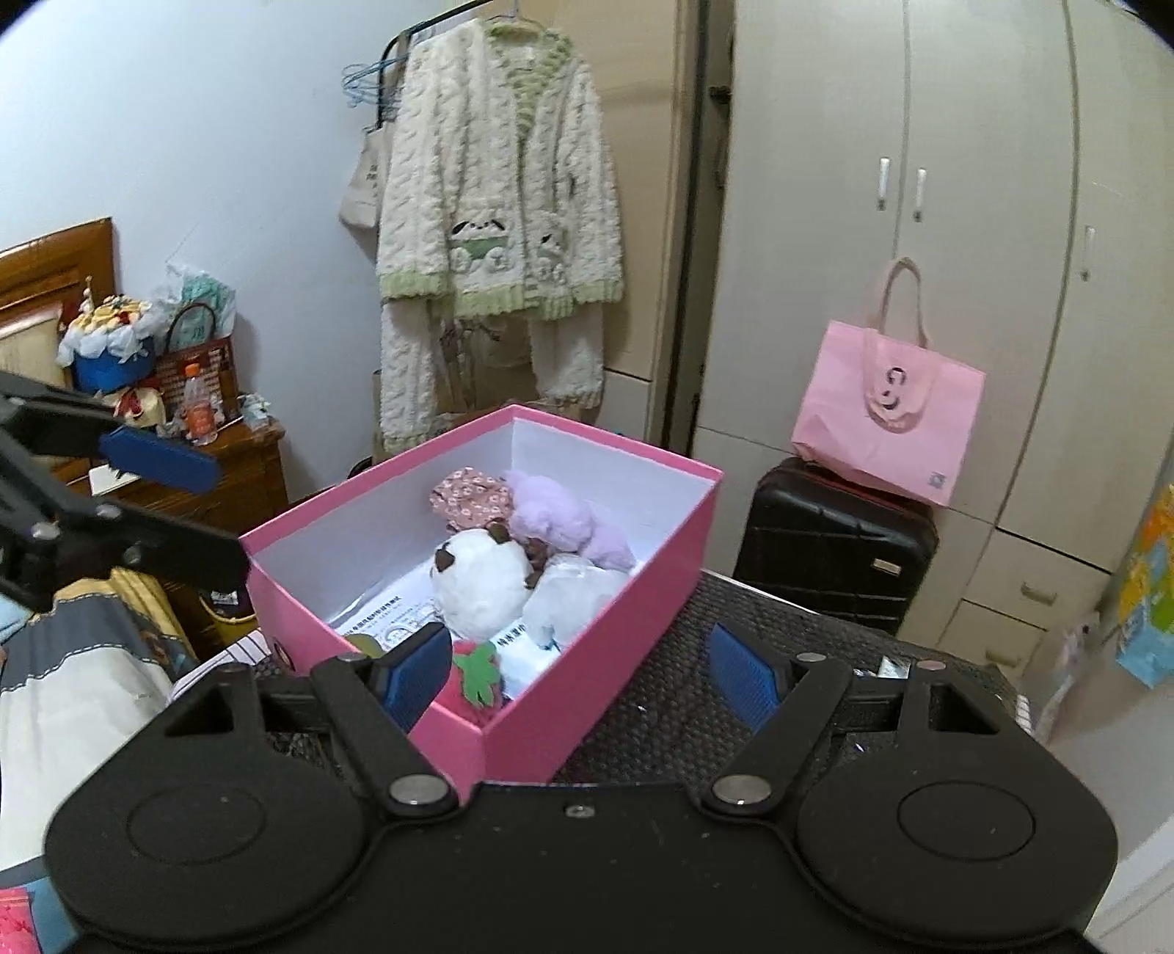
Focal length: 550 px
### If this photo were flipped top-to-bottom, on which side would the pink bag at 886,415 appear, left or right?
right

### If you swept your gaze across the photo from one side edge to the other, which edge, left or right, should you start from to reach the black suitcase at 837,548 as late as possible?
left

